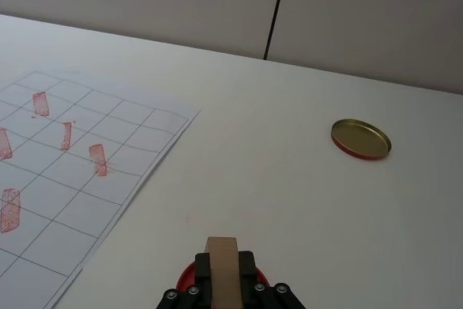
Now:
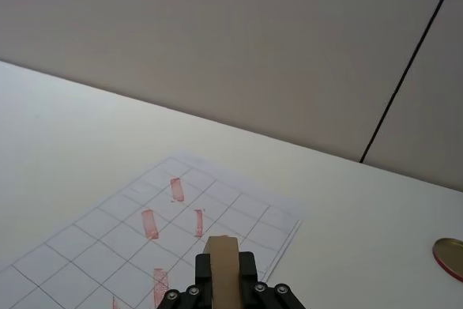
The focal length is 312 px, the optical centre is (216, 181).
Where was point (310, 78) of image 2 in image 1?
out of view
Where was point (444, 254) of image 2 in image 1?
[342, 136]
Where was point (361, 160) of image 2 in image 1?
[264, 56]
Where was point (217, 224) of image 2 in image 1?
[90, 134]
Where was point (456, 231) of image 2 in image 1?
[353, 113]
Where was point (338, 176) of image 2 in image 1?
[236, 74]
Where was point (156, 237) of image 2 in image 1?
[9, 156]
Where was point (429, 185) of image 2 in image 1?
[331, 74]
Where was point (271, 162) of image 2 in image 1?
[160, 66]
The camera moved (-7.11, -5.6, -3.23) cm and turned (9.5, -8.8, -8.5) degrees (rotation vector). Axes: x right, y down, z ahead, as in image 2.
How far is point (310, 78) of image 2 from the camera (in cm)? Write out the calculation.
In image 1: out of view, so can't triangulate
Estimated depth: about 44.7 cm
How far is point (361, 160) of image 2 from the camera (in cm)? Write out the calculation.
In image 1: (264, 56)
Lens distortion: small
With the camera's turn undone = (264, 56) rotated by (-9.5, 8.8, 8.5) degrees = (325, 121)
Disparity in y = 121 - 160 = -39 px
Pixels from centre = 121 - 181 = -60 px
Depth = (focal length * move down - pixels from centre * move ahead) / disparity = (312 * (-5.6) - (-60) * (-3.23)) / (-39) = (-1747.2 - 193.8) / (-39) = -1941 / (-39) = 49.8 cm
